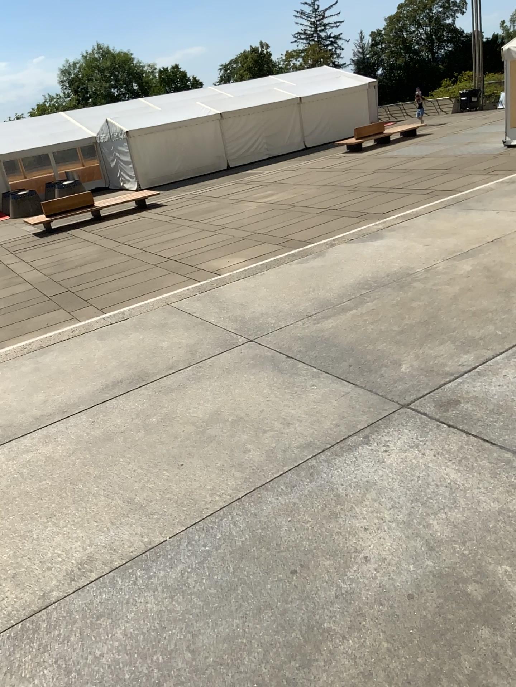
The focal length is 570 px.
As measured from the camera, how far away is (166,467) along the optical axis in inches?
102

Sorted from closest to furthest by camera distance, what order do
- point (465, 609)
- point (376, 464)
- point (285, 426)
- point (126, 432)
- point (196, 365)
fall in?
point (465, 609) → point (376, 464) → point (285, 426) → point (126, 432) → point (196, 365)

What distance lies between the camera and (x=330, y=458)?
95.7 inches

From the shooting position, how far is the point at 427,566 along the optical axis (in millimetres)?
1793

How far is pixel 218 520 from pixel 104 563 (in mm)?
436

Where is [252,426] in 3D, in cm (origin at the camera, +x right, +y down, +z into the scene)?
(-2, 45, 279)

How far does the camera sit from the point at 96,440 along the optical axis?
293 cm

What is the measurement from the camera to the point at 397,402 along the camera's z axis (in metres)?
2.73

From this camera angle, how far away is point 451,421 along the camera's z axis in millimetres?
2498

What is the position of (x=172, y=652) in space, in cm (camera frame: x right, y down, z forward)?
(-25, 93, 166)

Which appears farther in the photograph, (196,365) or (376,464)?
(196,365)

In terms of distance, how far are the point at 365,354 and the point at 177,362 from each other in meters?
1.26

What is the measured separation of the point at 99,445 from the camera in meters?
2.88

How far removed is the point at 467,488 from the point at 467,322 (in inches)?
59.8

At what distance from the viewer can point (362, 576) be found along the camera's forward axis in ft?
5.90

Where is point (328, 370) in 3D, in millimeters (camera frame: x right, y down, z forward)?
(396, 191, 3152)

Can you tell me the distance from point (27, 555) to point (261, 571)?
96 centimetres

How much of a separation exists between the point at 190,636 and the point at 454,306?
2.65 meters

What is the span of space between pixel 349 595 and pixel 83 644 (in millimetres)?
833

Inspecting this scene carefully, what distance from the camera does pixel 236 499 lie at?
229 centimetres

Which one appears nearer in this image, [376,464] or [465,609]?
[465,609]

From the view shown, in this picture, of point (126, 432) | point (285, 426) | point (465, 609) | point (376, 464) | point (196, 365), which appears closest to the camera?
point (465, 609)
